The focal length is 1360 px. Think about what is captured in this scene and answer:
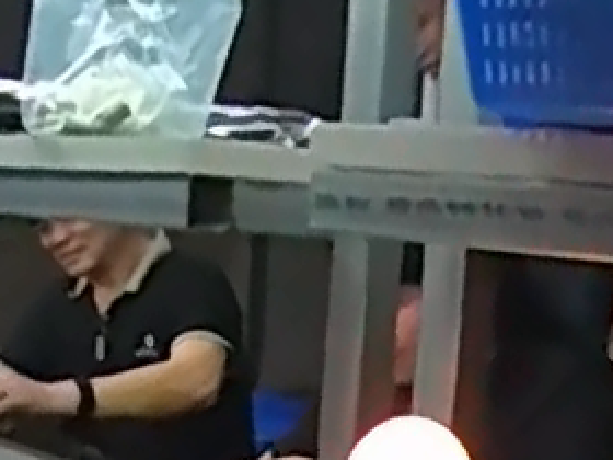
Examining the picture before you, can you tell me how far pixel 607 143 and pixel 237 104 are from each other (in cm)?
52.0

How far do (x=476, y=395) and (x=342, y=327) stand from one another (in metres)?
0.718

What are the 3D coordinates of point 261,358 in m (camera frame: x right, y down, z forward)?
(-0.071, 0.208, 2.224)

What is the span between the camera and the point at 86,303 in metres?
2.573

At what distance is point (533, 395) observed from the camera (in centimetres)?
153.1

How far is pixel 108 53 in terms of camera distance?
0.865 metres

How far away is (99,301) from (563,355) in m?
1.185

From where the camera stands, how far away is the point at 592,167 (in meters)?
0.512

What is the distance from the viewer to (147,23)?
88.8cm

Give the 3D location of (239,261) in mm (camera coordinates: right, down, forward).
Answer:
(-115, 57, 2433)

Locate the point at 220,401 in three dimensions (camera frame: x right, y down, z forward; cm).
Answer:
(-13.8, 28.0, 224.1)

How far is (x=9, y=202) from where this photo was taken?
85.8cm

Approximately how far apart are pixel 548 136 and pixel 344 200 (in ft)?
0.427

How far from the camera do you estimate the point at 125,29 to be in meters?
0.870

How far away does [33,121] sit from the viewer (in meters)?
0.869

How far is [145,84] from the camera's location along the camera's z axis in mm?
880

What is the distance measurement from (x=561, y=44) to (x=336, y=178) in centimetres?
15.4
